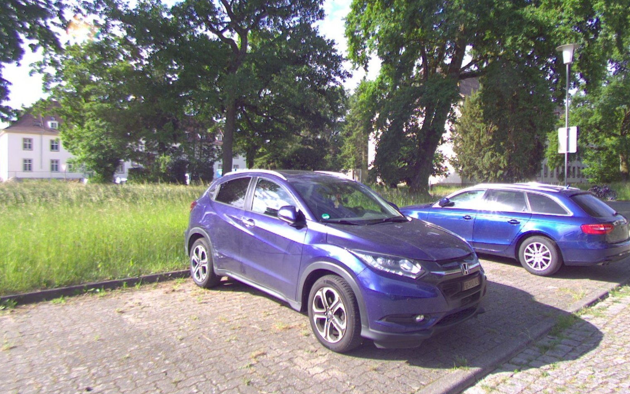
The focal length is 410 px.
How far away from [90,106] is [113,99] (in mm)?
2736

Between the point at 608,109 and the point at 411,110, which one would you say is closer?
the point at 411,110

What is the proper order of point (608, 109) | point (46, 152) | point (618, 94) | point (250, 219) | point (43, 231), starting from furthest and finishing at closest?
point (46, 152) > point (618, 94) > point (608, 109) > point (43, 231) > point (250, 219)

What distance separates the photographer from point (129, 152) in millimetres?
42519

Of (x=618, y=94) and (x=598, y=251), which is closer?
(x=598, y=251)

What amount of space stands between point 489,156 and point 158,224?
38.7 meters

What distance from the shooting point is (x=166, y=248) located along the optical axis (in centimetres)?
694

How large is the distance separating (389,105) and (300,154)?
291 inches

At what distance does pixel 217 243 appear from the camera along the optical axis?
17.4 feet

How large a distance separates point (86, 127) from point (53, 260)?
46.5m

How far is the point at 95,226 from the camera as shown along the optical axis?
659 cm

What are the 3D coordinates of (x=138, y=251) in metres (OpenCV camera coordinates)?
(-2.77, 0.82, 6.60)

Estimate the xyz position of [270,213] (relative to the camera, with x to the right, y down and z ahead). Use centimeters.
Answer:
(-49, 17, 461)

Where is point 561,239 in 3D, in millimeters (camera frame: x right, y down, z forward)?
(3997, 664, 6619)

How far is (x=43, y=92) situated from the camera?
44.5 m

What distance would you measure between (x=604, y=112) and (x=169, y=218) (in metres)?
52.0

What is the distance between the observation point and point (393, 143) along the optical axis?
23672mm

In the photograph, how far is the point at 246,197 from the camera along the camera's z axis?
5.11m

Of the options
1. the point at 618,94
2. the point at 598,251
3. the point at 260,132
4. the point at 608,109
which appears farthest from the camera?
the point at 618,94

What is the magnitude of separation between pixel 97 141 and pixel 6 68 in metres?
19.6

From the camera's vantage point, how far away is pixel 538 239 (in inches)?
266

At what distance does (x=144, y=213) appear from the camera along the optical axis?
24.4 feet
